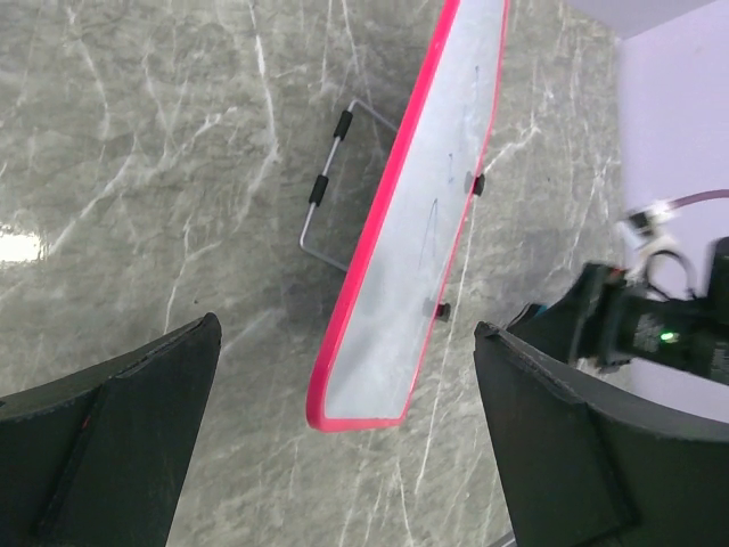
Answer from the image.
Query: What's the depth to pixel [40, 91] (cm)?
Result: ~27.7 centimetres
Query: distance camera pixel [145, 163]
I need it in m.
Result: ~0.312 metres
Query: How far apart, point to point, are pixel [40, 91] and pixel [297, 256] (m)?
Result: ~0.206 metres
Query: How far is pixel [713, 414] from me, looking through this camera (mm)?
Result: ~710 millimetres
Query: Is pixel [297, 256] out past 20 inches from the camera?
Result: no
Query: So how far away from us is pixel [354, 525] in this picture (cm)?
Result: ~41.1 centimetres
